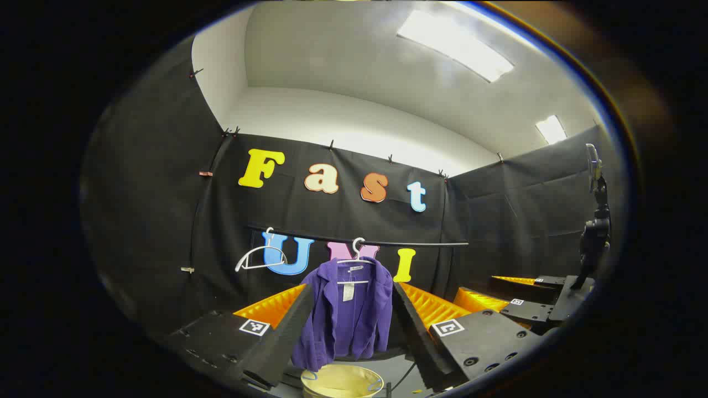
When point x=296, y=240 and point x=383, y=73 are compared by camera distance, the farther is point x=383, y=73.
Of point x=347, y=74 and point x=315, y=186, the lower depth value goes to point x=315, y=186.
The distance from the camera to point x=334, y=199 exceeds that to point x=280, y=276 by 23 cm.
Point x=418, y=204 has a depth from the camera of 135 cm.
